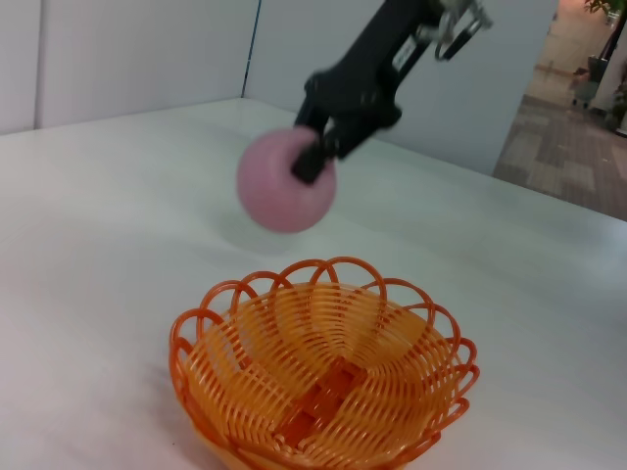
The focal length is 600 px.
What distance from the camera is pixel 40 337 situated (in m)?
0.29

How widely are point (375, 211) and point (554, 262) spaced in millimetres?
166

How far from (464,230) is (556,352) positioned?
0.19m

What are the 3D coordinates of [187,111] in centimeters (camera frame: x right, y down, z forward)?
(-14.7, -15.6, 73.6)

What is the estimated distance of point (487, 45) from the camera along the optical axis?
2.537 feet

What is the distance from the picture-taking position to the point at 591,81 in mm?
5096

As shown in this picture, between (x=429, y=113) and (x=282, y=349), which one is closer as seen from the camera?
(x=282, y=349)

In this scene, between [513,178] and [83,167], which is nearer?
[83,167]

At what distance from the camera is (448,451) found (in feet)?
0.93

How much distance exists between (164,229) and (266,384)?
182mm

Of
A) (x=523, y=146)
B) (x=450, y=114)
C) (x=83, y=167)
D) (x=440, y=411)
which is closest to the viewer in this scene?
(x=440, y=411)

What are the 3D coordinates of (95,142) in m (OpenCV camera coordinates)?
(-0.196, -0.088, 0.557)

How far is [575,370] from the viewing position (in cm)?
37.9

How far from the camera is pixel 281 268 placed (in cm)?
41.3

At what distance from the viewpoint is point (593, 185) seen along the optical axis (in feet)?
11.08

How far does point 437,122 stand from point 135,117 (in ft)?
1.31

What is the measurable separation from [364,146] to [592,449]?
533 mm

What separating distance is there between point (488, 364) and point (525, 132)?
423.9cm

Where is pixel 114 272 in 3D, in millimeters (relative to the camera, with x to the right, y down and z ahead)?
(-116, 21, 360)

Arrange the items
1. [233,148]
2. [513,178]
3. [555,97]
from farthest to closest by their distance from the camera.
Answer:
1. [555,97]
2. [513,178]
3. [233,148]

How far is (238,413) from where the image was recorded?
263 millimetres

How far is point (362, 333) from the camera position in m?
0.34
